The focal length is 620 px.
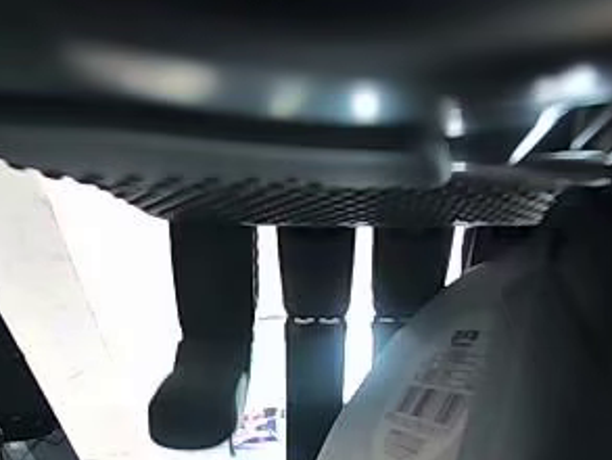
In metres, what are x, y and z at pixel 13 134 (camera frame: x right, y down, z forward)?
(-0.026, -0.008, 0.061)

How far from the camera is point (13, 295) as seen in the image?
282 millimetres

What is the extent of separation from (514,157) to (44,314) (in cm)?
27.6

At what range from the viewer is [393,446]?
0.293 ft

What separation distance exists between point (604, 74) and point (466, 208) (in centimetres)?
2.9

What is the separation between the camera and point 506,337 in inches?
2.48

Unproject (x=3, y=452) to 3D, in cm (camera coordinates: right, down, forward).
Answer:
(-18.7, 13.6, 37.6)

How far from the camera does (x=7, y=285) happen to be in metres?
0.279

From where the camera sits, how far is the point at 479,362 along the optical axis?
0.281ft

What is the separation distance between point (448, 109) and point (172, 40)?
0.022 m

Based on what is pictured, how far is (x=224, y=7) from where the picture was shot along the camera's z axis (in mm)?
50

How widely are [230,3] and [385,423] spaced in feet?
0.212

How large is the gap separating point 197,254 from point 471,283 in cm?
5.5

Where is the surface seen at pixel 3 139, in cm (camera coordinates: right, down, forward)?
(-2.8, -0.8, 6.2)

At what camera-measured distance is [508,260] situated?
0.307 ft

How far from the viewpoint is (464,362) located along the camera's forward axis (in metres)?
0.088

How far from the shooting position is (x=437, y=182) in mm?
62

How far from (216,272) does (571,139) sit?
8.5 cm
